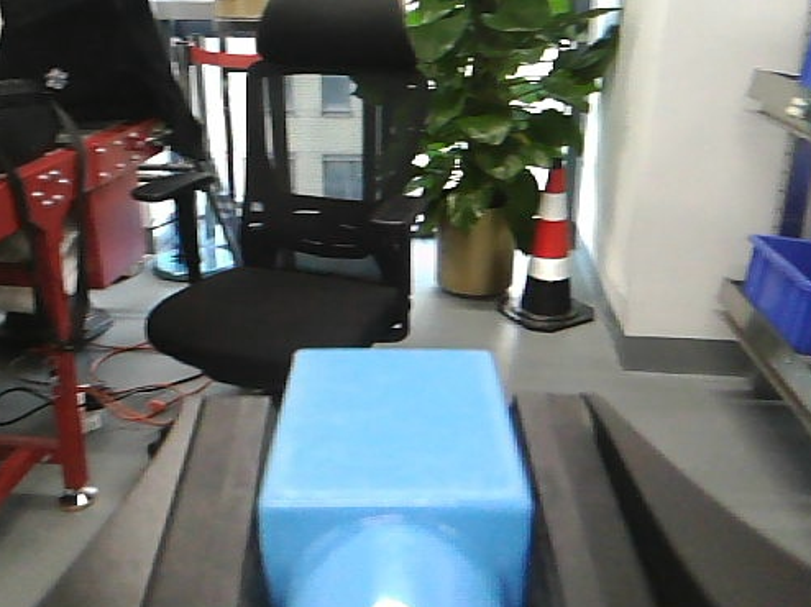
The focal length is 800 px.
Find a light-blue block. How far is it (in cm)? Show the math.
Position in the image: (394, 502)
Opposite edges: (258, 502), (531, 502)
Span in the image = 531 - 258 = 273 px
Actual span ≈ 2.9 cm
Depth = focal length · actual span / span in the image = 800 · 2.9 / 273 = 8.5 cm
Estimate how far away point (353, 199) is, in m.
2.023
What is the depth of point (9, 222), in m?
1.498
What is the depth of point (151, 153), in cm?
205.3
